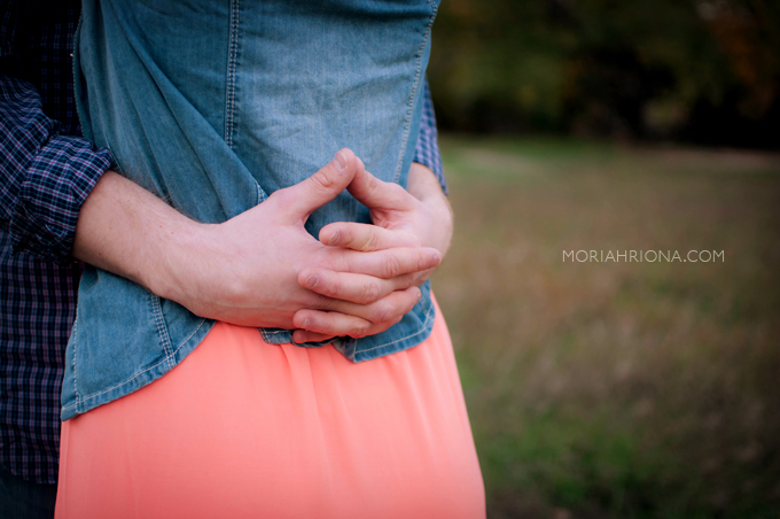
### How far back from the lens is the plaid fabric cuff @ (55,196)? Use a full sentence.
In this image, the depth of the plaid fabric cuff @ (55,196) is roughly 18.5 inches.

### camera to the spot at (295,242) distance pls
Use a full sentence.
The range from the camera to the spot at (295,242) is 18.6 inches.

### Estimate depth: the spot at (306,91). Use a full sentence.
The spot at (306,91) appears at a camera distance of 19.1 inches.

### distance from the plaid fabric cuff @ (55,196) to the spot at (295,242)? Use a full sentence.
The estimated distance from the spot at (295,242) to the plaid fabric cuff @ (55,196) is 6.8 inches.

